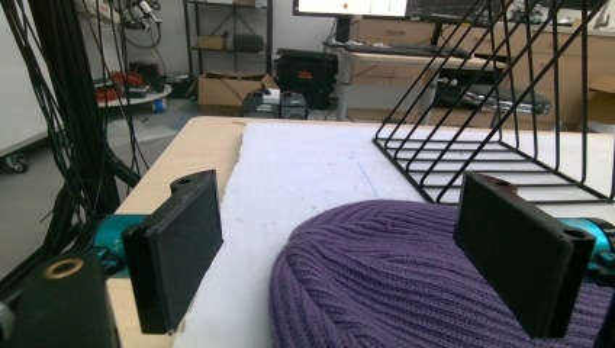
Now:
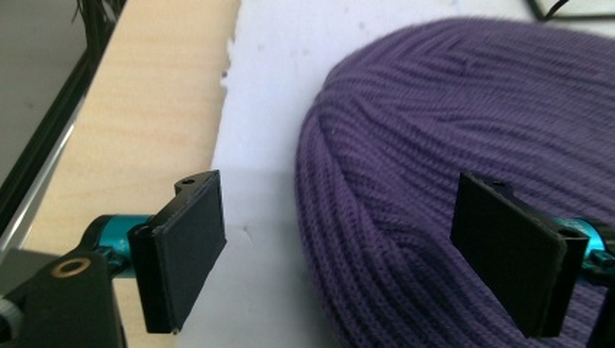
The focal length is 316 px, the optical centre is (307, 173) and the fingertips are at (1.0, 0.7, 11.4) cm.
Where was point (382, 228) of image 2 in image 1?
[340, 326]
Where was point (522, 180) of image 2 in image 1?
[438, 293]
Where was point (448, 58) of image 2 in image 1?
[374, 221]
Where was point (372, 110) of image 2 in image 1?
[325, 251]
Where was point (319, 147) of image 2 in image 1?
[288, 274]
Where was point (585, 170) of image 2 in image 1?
[479, 286]
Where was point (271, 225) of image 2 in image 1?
out of view
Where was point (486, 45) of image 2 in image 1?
[397, 213]
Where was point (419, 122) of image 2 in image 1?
[360, 259]
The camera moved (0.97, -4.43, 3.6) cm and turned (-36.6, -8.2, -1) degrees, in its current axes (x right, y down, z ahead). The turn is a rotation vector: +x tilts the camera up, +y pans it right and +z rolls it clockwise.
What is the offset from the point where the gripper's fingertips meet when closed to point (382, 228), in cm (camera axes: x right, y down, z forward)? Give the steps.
Same point in image 1: (340, 326)
Lens distortion: small
Without the rotation = (340, 326) rotated by (36.6, 8.2, 1) degrees = (383, 114)
Parallax in y = 114 − 228 = -114 px
Pixels from centre = 114 − 173 = -59 px
Depth = (focal length × move down − pixels from centre × move ahead) ÷ parallax = (316 × (-4.43) − (-59) × 3.6) ÷ (-114) = (-1399.88 − (-212.4)) ÷ (-114) = -1187.48 ÷ (-114) = 10.4 cm
Right of the camera = (x − centre x) × depth ÷ focal length = (382 − 307) × 10.4 ÷ 316 = 2.5 cm
Down from the camera = (y − centre y) × depth ÷ focal length = (228 − 173) × 10.4 ÷ 316 = 1.8 cm
From the fingertips = (right, down, depth) − fingertips = (2.5, 1.8, 10.4) − (1.0, 0.7, 11.4) = (1.5, 1.1, -1.0) cm
If I closed now, would that point be between the fingertips? yes
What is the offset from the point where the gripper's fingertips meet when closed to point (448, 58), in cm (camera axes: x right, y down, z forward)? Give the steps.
Same point in image 1: (374, 221)
Lens distortion: small
Without the rotation = (374, 221) rotated by (36.6, 8.2, 1) degrees = (437, 4)
Parallax in y = 4 − 58 = -54 px
Pixels from centre = 4 − 173 = -169 px
Depth = (focal length × move down − pixels from centre × move ahead) ÷ parallax = (316 × (-4.43) − (-169) × 3.6) ÷ (-54) = (-1399.88 − (-608.4)) ÷ (-54) = -791.48 ÷ (-54) = 14.7 cm
Right of the camera = (x − centre x) × depth ÷ focal length = (448 − 307) × 14.7 ÷ 316 = 6.6 cm
Down from the camera = (y − centre y) × depth ÷ focal length = (58 − 173) × 14.7 ÷ 316 = -5.3 cm
From the fingertips = (right, down, depth) − fingertips = (6.6, -5.3, 14.7) − (1.0, 0.7, 11.4) = (5.6, -6.0, 3.3) cm
If I closed now, would that point be between the fingertips? no
